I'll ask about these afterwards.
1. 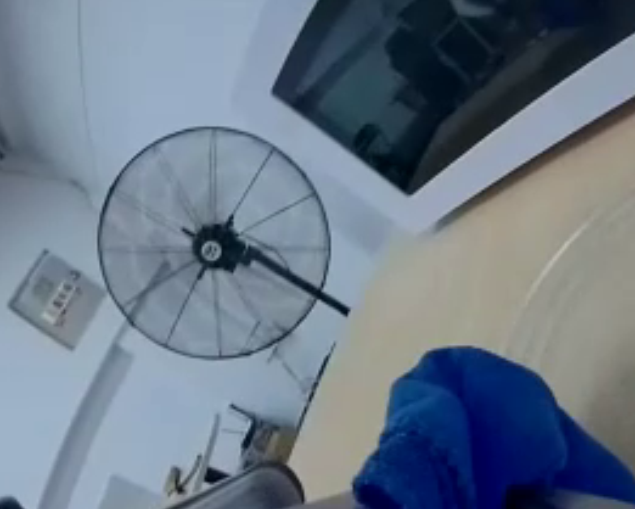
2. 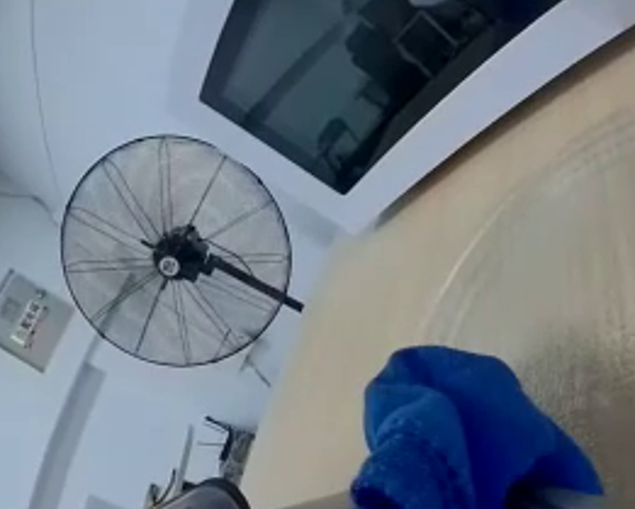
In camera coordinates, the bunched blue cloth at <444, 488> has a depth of 0.077 metres.
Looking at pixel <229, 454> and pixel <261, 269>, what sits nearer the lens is pixel <261, 269>.
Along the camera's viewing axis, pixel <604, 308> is 0.101 metres out.
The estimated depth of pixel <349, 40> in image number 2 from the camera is 0.260 metres.
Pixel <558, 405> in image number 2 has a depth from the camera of 0.099 metres.
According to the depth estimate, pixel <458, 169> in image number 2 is 0.301 metres from the camera.
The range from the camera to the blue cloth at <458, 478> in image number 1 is 0.079 metres.
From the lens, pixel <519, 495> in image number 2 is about 0.073 metres away.
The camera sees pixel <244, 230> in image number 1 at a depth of 1.362 metres.
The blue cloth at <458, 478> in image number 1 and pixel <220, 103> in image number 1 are 1.562 metres apart.
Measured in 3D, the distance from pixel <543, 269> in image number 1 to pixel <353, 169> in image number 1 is 0.228 metres.
